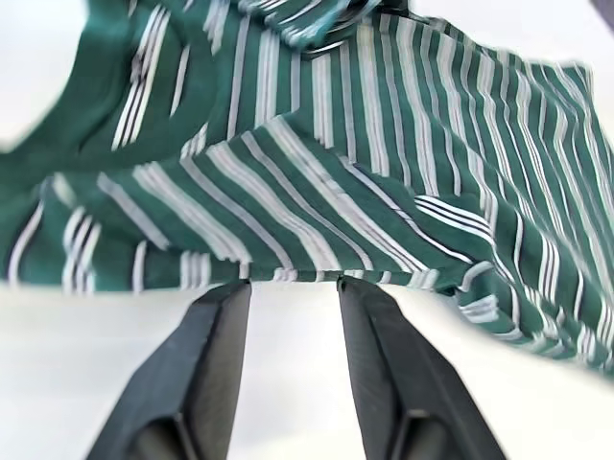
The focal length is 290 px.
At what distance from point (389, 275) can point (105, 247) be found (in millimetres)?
147

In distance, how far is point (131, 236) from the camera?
14.1 centimetres

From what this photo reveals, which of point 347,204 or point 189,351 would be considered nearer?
point 189,351

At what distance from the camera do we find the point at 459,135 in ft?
0.723

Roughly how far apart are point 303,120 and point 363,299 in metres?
0.144

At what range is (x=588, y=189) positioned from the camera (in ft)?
0.842

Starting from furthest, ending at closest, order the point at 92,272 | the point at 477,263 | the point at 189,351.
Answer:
the point at 477,263 → the point at 92,272 → the point at 189,351

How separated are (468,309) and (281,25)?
22.6 cm

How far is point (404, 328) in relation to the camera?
0.069 metres

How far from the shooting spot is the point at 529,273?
0.198 metres

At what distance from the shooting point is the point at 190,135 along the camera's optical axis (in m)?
0.165

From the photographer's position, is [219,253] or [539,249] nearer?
[219,253]

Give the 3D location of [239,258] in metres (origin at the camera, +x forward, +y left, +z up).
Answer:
(0.143, 0.033, -0.005)

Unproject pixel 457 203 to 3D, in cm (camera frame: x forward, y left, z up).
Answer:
(18.8, -9.7, 2.9)

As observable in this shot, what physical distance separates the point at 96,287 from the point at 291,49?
19.2 centimetres

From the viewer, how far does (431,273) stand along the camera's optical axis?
17.1cm

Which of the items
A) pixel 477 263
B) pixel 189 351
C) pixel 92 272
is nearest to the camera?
pixel 189 351

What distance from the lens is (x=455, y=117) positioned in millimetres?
234

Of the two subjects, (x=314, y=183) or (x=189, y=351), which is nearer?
(x=189, y=351)

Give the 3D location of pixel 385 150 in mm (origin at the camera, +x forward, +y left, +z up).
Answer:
(191, -52, 64)

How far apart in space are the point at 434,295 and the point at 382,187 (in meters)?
0.077

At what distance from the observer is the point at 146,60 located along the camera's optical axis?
0.169 metres

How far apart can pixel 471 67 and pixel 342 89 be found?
5.44 inches
